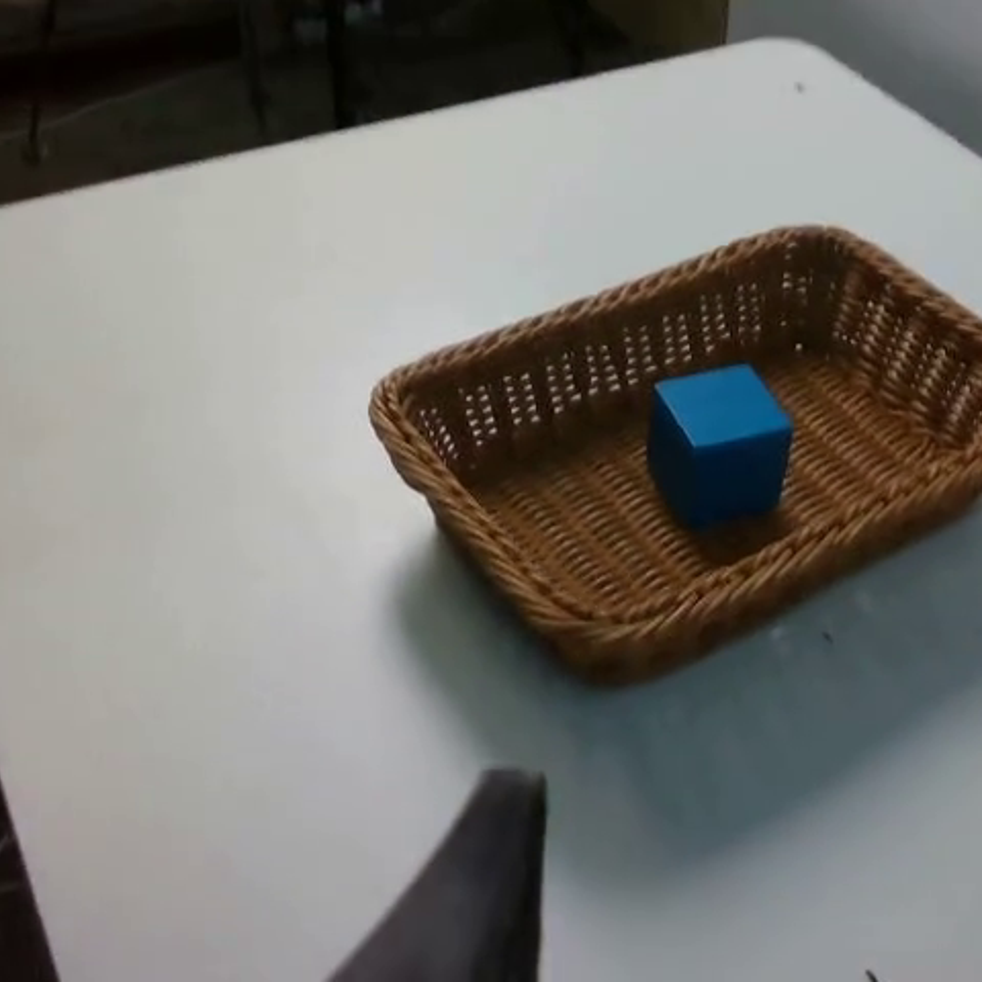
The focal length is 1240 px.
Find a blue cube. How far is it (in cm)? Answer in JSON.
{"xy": [719, 442], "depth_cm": 55.9}
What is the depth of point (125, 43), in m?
2.542
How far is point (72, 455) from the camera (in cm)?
62.7
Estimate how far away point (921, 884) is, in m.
0.483
